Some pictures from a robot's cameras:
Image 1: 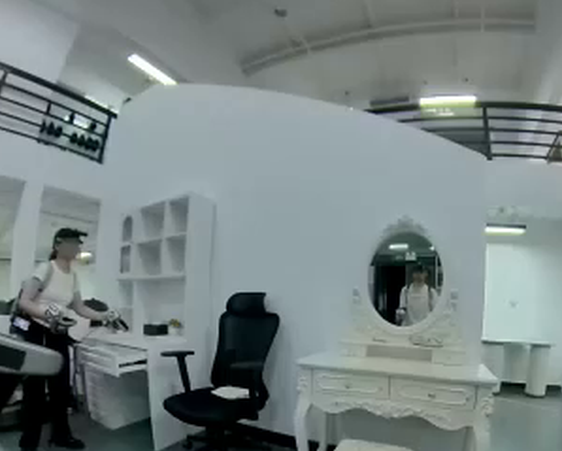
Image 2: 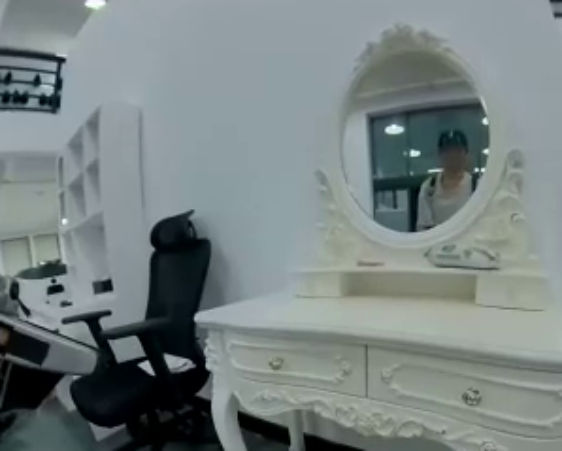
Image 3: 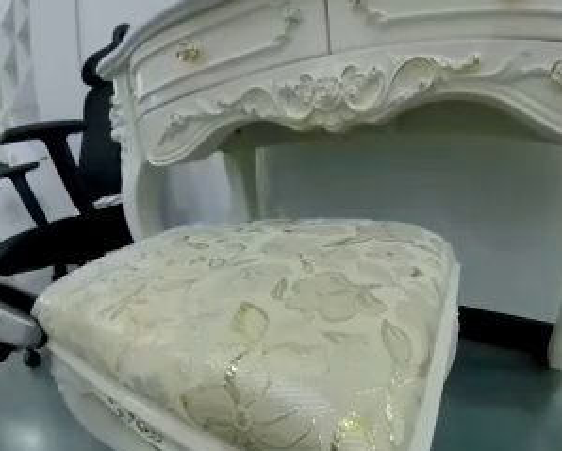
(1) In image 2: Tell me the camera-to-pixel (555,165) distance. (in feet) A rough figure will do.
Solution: approx. 2 feet
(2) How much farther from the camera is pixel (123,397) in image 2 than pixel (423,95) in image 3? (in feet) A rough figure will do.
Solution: 2 feet
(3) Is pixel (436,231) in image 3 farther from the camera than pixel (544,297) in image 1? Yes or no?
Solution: no
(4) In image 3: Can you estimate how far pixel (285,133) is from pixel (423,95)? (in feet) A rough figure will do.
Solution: approx. 2 feet
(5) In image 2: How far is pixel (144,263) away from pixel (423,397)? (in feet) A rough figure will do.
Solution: approx. 5 feet
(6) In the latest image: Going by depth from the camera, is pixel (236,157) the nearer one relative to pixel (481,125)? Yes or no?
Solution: no
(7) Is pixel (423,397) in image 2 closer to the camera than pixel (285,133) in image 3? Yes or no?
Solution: yes
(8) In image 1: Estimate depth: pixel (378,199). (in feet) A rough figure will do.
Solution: approx. 6 feet
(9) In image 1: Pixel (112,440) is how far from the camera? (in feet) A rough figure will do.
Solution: approx. 5 feet
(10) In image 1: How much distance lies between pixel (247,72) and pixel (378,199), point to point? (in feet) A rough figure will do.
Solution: approx. 19 feet
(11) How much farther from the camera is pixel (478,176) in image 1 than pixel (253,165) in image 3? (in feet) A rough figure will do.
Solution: 2 feet
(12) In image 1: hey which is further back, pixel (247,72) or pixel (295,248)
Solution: pixel (247,72)
